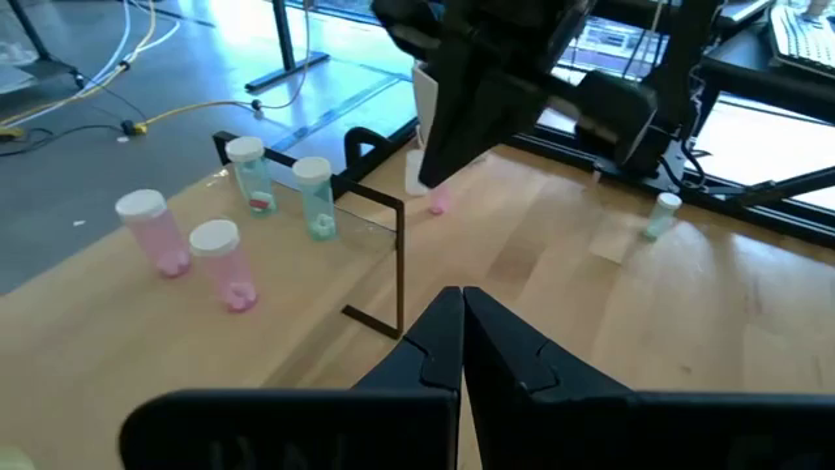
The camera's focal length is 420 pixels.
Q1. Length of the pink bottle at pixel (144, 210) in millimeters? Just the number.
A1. 65

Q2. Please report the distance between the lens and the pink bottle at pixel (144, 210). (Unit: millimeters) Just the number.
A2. 268

